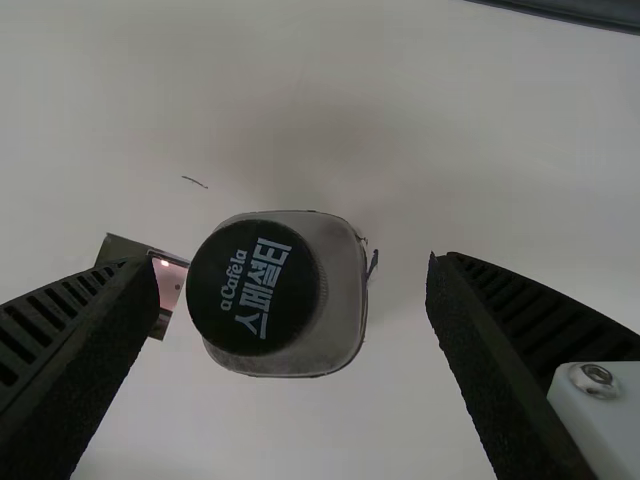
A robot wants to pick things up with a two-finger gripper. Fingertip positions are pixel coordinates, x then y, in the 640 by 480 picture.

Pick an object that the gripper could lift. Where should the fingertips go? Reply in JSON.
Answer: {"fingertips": [[175, 269], [376, 304]]}

